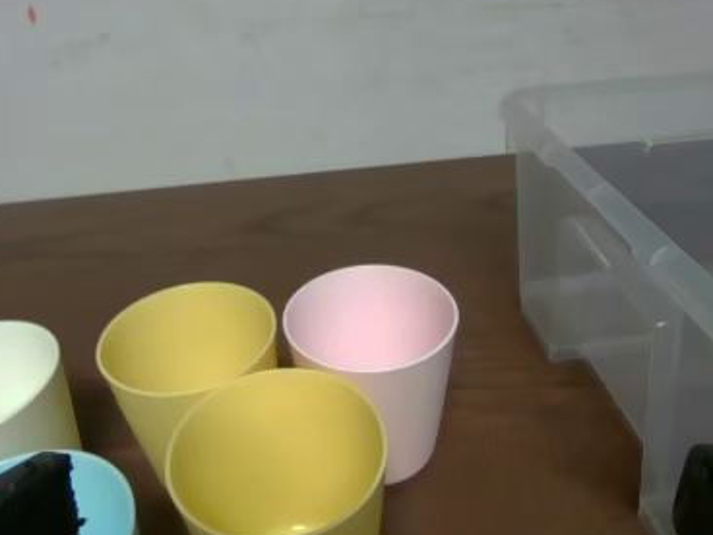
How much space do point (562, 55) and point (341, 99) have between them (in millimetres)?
205

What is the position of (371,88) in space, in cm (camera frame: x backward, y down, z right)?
(-56.9, -16.3, 1.3)

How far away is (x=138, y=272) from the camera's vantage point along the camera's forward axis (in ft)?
1.572

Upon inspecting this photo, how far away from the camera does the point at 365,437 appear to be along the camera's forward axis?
0.233m

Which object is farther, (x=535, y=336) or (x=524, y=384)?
(x=535, y=336)

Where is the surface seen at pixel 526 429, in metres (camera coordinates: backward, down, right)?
(-0.327, 0.084, 0.088)

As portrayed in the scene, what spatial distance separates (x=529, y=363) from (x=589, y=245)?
0.116 m

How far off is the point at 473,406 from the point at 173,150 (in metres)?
0.383

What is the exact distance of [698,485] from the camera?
0.079 metres

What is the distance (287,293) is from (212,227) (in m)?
0.128

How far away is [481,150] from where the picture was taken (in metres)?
0.611

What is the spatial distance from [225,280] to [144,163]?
194 millimetres

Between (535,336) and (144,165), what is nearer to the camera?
(535,336)

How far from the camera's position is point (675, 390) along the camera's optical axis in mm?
229

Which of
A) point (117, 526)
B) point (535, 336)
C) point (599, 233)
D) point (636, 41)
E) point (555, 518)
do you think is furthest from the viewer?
point (636, 41)

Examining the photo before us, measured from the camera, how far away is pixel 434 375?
0.263 meters

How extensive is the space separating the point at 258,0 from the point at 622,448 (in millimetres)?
433

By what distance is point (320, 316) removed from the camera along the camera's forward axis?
30.6 cm

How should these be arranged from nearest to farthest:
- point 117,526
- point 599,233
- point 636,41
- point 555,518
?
point 117,526, point 599,233, point 555,518, point 636,41

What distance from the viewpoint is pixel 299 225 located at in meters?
0.524

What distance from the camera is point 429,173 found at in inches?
23.58

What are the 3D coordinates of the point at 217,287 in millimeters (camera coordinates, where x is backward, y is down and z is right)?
(-303, 10, -66)

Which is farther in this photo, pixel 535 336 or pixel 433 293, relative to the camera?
pixel 535 336
